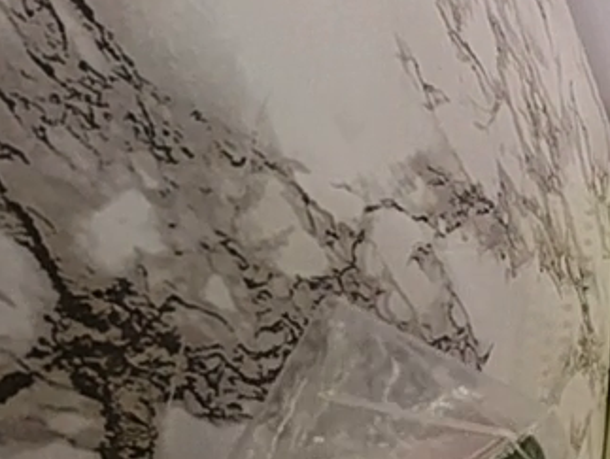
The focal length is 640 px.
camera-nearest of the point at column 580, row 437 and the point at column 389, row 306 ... The point at column 389, row 306.
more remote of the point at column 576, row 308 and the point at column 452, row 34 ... The point at column 576, row 308.
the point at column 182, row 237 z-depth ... 103 millimeters.
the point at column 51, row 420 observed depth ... 80 millimeters.
